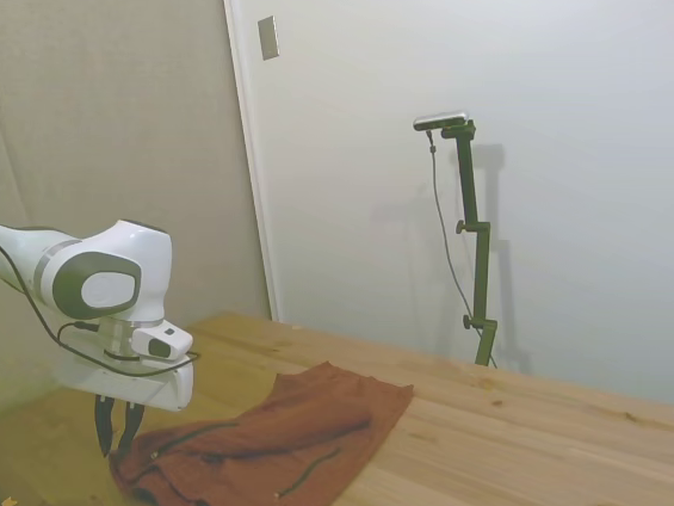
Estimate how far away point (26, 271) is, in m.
0.585
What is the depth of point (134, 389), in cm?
66.8
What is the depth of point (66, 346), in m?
0.674
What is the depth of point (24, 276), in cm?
58.9
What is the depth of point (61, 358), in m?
0.677
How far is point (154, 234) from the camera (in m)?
0.635
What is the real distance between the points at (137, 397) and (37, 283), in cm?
21.5
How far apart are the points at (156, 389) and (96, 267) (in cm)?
20.8
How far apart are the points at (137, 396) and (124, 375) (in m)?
0.036
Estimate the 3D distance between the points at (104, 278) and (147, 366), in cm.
16.3
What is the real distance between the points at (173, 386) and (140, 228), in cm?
22.5
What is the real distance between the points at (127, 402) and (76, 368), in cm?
8.7
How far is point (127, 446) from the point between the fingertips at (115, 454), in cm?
2.7
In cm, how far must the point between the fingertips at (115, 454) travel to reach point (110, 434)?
3.3
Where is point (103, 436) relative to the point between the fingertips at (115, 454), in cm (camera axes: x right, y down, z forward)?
-1.3, -3.2, -1.3
